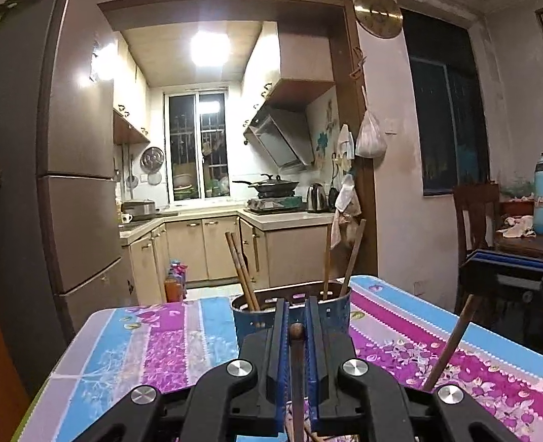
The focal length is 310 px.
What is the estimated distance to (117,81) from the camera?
198.2 cm

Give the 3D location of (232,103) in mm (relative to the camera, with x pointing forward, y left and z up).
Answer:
(3639, 494, 1441)

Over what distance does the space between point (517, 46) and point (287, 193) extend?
227.3 centimetres

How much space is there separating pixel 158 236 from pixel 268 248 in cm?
129.7

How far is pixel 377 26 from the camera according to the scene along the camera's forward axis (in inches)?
61.64

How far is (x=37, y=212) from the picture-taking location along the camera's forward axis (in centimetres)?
72.6

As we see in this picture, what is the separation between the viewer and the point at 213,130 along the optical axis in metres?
3.692

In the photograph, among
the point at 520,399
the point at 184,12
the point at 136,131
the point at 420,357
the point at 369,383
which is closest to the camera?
the point at 369,383

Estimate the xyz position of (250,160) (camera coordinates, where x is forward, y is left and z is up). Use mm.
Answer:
(3692, 252, 719)

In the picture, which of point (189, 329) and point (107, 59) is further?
point (107, 59)

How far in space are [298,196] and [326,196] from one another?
0.318 m

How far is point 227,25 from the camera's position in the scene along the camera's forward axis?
2.143m

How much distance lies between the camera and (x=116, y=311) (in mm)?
699

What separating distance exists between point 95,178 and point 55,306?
0.514 m

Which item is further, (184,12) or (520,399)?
(184,12)

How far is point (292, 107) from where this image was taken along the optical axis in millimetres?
2420

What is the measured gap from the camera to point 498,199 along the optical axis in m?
1.739

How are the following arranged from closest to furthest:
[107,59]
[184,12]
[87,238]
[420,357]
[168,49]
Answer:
[420,357]
[87,238]
[107,59]
[184,12]
[168,49]

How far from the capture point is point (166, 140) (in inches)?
138.06

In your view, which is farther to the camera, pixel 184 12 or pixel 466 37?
pixel 466 37

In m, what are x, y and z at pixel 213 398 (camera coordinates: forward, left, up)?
(0.068, 0.015, -0.044)

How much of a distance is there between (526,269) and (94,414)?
48.4 centimetres

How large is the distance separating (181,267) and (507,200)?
288.4 centimetres
